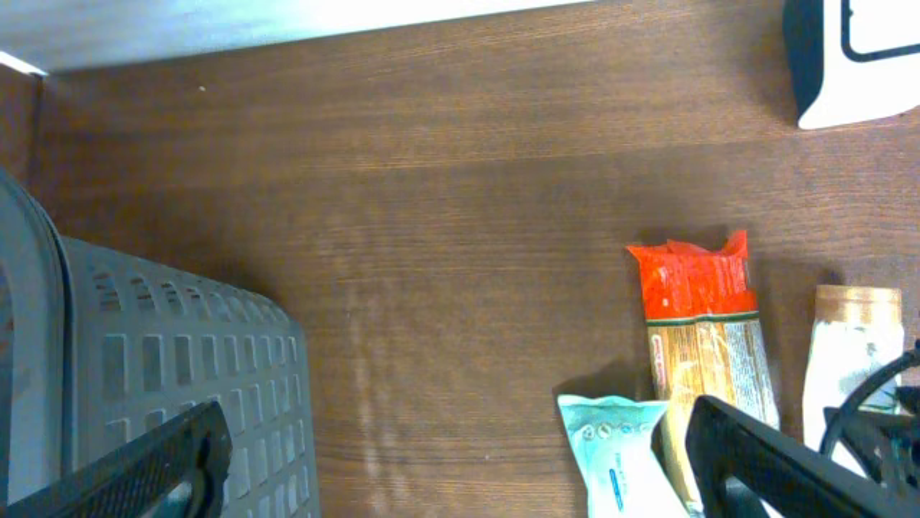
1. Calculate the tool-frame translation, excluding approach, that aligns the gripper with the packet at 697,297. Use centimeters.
right by 17.8 cm, down by 10.7 cm
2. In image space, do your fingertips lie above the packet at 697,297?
no
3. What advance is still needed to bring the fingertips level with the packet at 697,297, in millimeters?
232 mm
